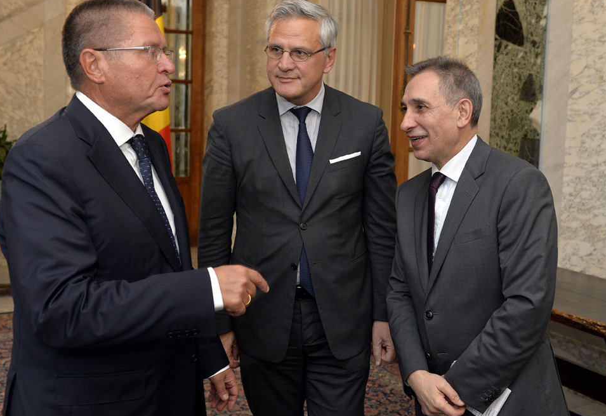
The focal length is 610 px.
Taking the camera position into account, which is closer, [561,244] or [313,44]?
[313,44]

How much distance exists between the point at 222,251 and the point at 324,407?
709 mm

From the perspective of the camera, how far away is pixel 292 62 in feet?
7.20

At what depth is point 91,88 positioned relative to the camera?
1688mm

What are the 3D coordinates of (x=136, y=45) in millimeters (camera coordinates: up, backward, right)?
(451, -1690, -462)

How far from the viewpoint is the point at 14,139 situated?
21.9ft

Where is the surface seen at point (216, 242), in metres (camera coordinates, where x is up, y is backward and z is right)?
(-0.13, -2.36, -0.34)

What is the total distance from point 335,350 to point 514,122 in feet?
9.47

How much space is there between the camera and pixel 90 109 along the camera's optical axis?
167 centimetres

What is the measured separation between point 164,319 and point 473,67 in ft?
13.2

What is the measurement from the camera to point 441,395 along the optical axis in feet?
6.12

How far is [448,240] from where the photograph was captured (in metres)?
1.93

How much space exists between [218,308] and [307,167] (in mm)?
948

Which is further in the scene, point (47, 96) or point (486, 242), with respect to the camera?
point (47, 96)

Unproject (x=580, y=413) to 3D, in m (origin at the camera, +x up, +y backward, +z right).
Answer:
(-1.26, -3.77, 1.70)

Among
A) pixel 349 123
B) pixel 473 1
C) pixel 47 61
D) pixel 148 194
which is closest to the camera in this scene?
pixel 148 194

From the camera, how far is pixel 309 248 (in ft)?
7.30

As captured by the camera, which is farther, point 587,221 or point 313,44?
point 587,221

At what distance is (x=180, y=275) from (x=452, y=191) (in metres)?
1.02

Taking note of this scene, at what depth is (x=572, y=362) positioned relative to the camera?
4.02 metres

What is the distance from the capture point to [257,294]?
2320 millimetres

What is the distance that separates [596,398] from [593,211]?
1177 mm

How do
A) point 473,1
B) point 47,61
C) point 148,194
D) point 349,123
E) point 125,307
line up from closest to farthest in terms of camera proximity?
point 125,307 < point 148,194 < point 349,123 < point 473,1 < point 47,61
